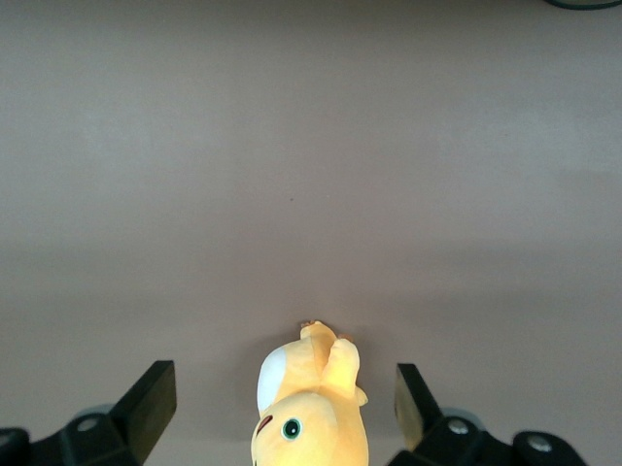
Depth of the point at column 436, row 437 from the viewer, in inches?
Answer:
3.8 in
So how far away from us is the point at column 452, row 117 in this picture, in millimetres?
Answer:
514 mm
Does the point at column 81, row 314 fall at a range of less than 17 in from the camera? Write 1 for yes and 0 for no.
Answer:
0
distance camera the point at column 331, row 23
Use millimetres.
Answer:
502 mm
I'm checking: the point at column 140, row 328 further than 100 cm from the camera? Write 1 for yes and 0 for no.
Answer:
0
